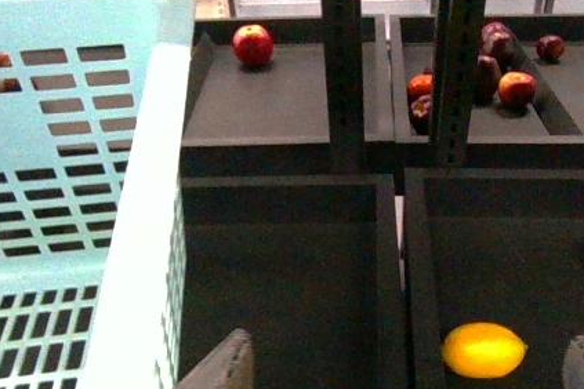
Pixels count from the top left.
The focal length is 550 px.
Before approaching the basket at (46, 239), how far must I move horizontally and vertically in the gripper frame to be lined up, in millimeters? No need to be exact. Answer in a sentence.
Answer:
Aligning the claw with the basket at (46, 239) in the gripper frame takes 231 millimetres to the left and 129 millimetres down.
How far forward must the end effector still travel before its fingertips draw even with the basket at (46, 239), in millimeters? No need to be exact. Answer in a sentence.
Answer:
In the gripper's forward direction, the gap from the tips to the basket at (46, 239) measures 254 millimetres.
